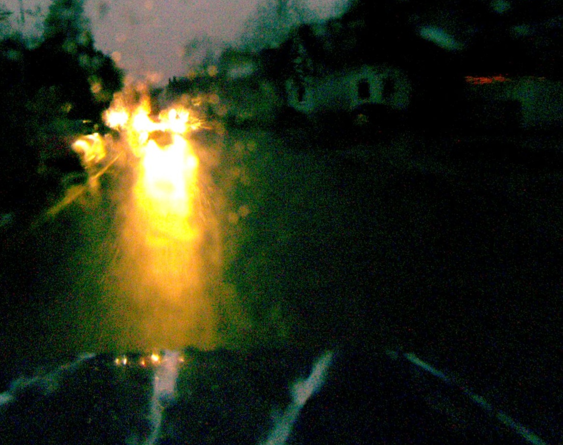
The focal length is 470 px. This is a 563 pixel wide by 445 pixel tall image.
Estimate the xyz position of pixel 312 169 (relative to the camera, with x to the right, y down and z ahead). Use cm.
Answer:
(85, -152, 1416)

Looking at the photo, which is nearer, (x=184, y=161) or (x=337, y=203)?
(x=337, y=203)

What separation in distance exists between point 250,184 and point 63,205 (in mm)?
4493

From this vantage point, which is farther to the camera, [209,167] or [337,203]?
[209,167]

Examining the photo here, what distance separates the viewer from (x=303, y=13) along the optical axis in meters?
31.7

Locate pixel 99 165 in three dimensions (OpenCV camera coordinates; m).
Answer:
(-5.98, -1.72, 14.62)

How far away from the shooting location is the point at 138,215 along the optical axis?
24.9ft

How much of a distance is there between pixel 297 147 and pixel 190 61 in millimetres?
46417

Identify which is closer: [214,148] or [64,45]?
[214,148]

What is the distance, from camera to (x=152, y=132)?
26.4 metres

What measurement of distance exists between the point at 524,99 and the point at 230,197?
54.4 feet

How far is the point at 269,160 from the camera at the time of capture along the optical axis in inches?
647

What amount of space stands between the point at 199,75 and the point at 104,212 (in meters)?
69.8

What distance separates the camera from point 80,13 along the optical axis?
124 feet

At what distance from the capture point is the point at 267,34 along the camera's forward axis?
30.5 m

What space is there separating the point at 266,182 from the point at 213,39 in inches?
2189

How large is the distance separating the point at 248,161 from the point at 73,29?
31567 millimetres

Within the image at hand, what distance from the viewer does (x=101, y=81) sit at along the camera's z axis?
35372 millimetres

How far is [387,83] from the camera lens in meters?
32.2

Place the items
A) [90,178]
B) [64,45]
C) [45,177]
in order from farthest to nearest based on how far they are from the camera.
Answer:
[64,45] > [90,178] > [45,177]

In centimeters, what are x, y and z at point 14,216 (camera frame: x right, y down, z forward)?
(-417, 2, 676)

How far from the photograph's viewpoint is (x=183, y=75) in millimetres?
71084

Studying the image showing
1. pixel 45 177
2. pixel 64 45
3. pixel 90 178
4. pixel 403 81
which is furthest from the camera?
pixel 64 45
